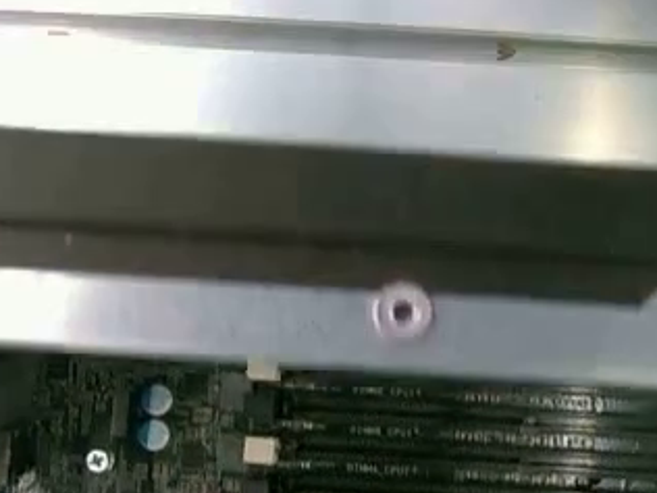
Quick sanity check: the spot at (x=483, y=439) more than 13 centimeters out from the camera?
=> yes
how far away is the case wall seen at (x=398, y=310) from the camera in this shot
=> 7.1 centimeters
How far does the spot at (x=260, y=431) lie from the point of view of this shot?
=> 20.6 centimeters
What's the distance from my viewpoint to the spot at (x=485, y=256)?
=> 7.2 centimeters
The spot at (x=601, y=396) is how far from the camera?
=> 22.3 centimeters
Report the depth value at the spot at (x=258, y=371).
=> 19.8 centimeters
